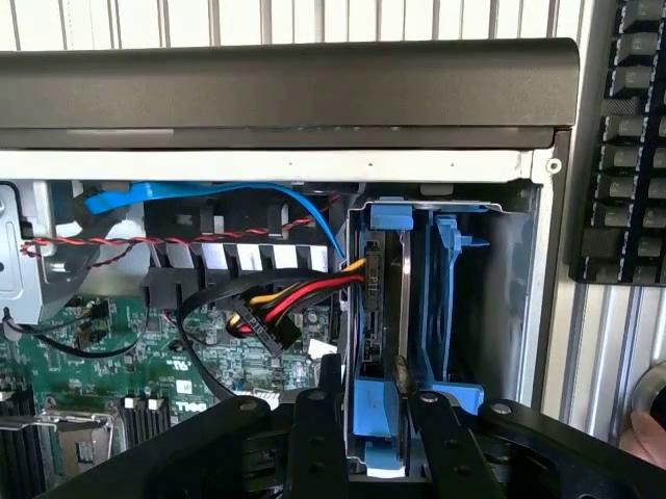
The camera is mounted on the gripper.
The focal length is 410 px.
The blue bracket at (449, 301) sits 0.19 m from the camera.
The disk at (381, 312) sits 0.17 m from the camera.
The spot at (91, 477) sits 0.07 m from the camera.
The spot at (370, 190) sits 0.17 m from the camera.
The spot at (153, 238) sits 0.23 m from the camera.
The spot at (616, 238) sits 0.28 m from the camera.
Between the spot at (575, 225) and the spot at (342, 480), the nearer to the camera turns out to be the spot at (342, 480).
